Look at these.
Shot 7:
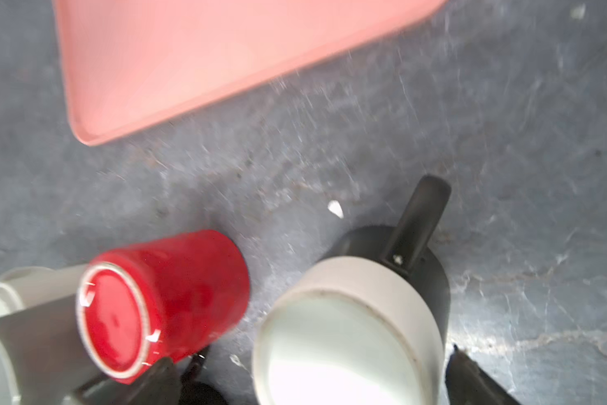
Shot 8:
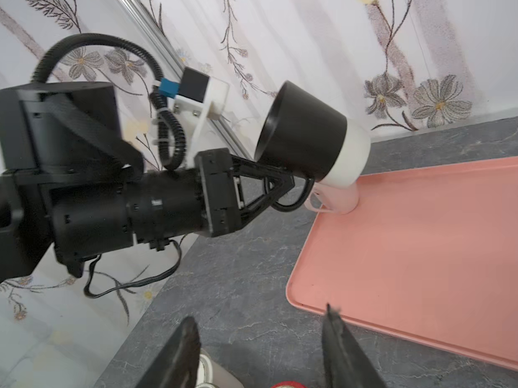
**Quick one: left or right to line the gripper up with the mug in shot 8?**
right

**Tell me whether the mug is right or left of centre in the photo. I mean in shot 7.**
left

